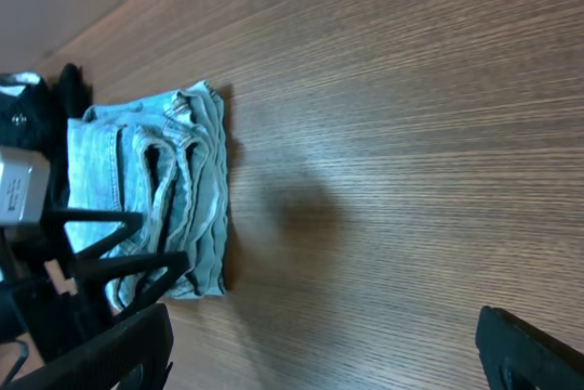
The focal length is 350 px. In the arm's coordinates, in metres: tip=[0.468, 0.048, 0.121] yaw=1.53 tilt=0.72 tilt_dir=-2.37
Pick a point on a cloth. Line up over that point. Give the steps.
Cloth: at (146, 144)
Going straight down, the gripper lands at: (453, 263)
Gap right in the picture ≈ -0.246 m
Gap up in the picture ≈ 0.085 m
Picture right, in the arm's axes = (cos(yaw), sin(yaw)) = (cos(1.53), sin(1.53)) = (0.041, 0.999)
Picture up, in the arm's axes = (-sin(yaw), cos(yaw)) = (-0.999, 0.041)
Move = gap right * picture right + gap up * picture up = -0.246 * (0.041, 0.999) + 0.085 * (-0.999, 0.041) = (-0.095, -0.242) m
Goal = tip + move = (0.468, 0.048) + (-0.095, -0.242) = (0.373, -0.194) m
Length of the move = sqrt((-0.095)^2 + (-0.242)^2) = 0.260 m
Lined up before the move (within 0.02 m)? 0.260 >= 0.02, so no
